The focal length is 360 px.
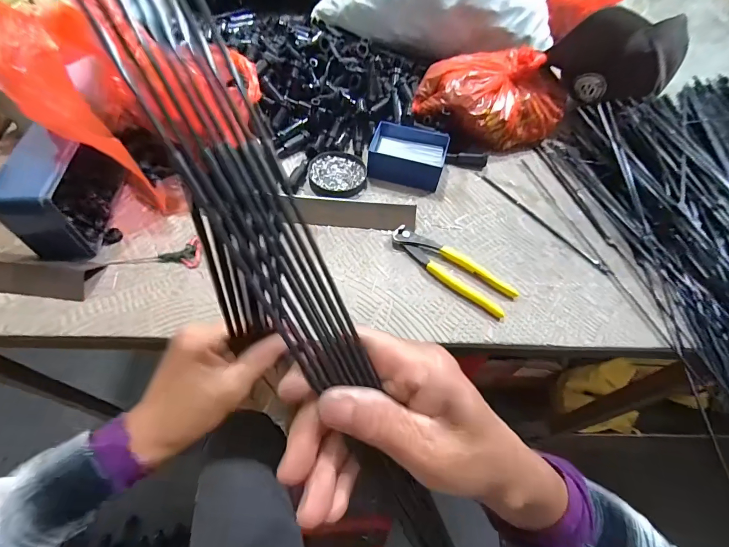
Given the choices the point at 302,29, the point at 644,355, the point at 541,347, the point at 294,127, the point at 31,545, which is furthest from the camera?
the point at 644,355

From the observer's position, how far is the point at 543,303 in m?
0.442

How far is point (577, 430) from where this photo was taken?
36.40 inches

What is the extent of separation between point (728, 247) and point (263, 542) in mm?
698

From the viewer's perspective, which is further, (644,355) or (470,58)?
(644,355)

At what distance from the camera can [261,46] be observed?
2.017 feet

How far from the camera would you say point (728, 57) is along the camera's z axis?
88.7 centimetres

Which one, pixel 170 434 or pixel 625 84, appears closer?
pixel 170 434

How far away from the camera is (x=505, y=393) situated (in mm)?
1065

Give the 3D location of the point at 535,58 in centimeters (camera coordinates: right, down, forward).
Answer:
(26.6, -33.5, 55.9)

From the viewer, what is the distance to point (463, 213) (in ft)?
1.706

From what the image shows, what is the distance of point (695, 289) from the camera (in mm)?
456

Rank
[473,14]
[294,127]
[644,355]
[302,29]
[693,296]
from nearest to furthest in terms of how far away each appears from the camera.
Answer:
[693,296] → [294,127] → [473,14] → [302,29] → [644,355]

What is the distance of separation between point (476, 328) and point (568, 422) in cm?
75.8

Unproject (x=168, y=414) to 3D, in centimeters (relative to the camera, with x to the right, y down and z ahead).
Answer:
(-12.4, 8.9, 22.6)

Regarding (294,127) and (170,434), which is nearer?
(170,434)

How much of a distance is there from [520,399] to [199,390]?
103.2 centimetres

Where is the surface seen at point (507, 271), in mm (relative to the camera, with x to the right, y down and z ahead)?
(186, -3, 466)

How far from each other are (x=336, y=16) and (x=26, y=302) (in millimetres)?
746

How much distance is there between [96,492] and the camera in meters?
0.212

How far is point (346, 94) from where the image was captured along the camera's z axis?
23.81 inches

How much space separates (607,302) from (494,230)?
0.165 metres
